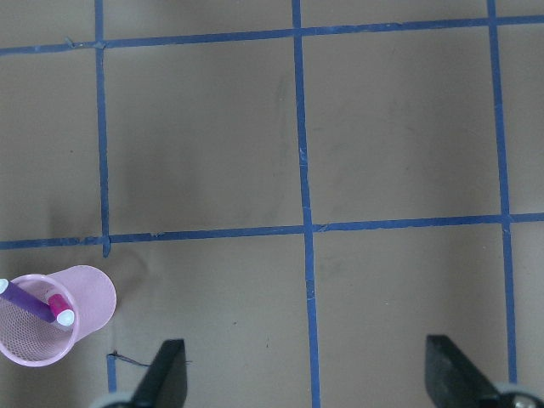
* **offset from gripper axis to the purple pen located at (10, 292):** Left: 24.8 cm, down: 4.3 cm
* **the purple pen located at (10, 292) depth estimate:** 35.2 cm
